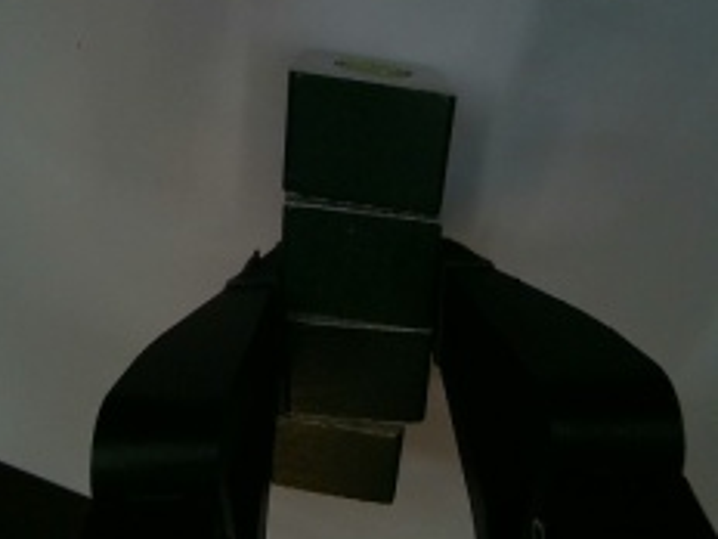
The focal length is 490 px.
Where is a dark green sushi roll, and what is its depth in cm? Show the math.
Pixel: (369, 193)
Opposite edges: (289, 121), (445, 143)
Size in the image = √((445 − 289)² + (143 − 121)²) = 158 px
Real size ≈ 3.5 cm
Distance from the camera = focal length × real size / size in the image = 490 × 3.5 / 158 = 10.9 cm
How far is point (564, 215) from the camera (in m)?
0.155
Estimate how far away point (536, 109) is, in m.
0.148
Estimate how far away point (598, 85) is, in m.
0.142
